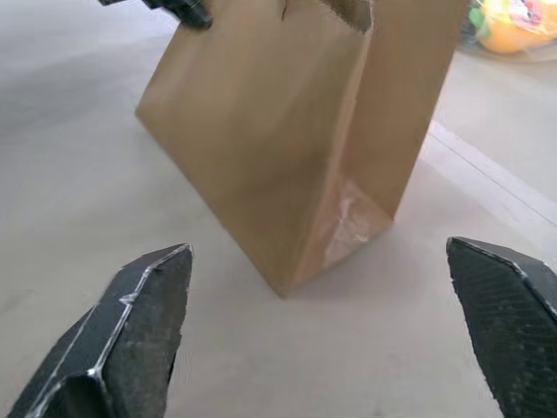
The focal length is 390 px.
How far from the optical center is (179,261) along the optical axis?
9.3cm

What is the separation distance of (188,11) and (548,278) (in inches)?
9.98

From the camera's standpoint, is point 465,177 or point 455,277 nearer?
point 455,277

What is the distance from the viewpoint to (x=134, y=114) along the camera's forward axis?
331 millimetres

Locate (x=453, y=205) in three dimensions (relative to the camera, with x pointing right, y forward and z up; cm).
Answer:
(12.7, 28.0, 0.3)

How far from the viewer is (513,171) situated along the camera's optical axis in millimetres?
310

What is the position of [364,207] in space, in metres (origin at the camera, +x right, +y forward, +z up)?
(0.055, 0.247, 0.001)

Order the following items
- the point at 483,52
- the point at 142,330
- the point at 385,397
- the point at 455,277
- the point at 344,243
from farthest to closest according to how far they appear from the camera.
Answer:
the point at 483,52
the point at 344,243
the point at 385,397
the point at 455,277
the point at 142,330

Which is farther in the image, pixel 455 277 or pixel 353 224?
pixel 353 224

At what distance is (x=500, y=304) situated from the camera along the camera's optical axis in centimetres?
7.7

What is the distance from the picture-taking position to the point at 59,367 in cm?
5.8

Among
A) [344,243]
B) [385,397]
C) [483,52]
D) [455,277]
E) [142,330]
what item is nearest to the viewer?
[142,330]

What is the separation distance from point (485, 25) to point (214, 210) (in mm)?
413

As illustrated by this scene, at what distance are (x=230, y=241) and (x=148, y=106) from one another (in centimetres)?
14.0

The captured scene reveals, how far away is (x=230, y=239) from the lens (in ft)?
0.814

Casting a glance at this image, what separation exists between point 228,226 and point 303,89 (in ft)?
0.349

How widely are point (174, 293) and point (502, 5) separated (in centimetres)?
51.8

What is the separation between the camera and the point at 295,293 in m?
0.220

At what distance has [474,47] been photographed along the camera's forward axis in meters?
0.471

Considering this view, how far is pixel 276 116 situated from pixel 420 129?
8.4 cm

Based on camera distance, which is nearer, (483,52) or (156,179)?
(156,179)

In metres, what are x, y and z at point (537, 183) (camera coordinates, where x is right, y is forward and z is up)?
(0.205, 0.303, 0.020)

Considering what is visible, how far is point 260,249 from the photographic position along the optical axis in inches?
8.81
